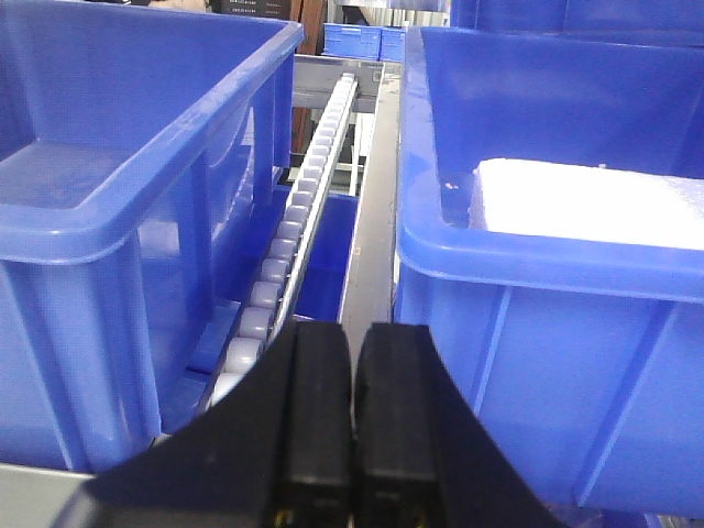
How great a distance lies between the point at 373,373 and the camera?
9.7cm

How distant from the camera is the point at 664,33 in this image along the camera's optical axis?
60.0cm

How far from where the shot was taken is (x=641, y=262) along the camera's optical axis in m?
0.197

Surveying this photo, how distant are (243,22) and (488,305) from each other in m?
0.450

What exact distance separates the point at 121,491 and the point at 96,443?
0.794 ft

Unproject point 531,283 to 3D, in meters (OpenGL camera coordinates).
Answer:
(0.070, -0.016, -0.200)

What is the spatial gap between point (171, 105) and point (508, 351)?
0.489 m

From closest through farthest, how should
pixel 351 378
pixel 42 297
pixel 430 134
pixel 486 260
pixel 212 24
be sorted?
pixel 351 378, pixel 486 260, pixel 42 297, pixel 430 134, pixel 212 24

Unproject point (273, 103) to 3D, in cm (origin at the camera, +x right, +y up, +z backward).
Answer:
(-6.1, 12.3, -49.6)

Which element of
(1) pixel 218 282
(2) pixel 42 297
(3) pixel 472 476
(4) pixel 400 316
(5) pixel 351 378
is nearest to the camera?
(3) pixel 472 476

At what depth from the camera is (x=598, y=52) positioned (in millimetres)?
583

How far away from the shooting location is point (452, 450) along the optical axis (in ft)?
0.259

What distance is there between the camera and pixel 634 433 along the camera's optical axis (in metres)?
0.258

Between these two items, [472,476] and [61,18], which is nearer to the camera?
[472,476]

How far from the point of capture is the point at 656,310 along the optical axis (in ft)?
0.713

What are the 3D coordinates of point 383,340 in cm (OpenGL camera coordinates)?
(0.9, -2.0, -10.8)

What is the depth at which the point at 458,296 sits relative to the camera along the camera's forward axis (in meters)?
0.220

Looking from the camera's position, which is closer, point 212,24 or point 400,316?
point 400,316

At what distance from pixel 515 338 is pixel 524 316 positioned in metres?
0.013

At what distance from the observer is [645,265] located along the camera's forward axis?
0.643 ft

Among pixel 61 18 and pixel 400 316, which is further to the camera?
pixel 61 18

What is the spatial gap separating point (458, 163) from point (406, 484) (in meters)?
0.609

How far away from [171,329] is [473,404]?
170mm
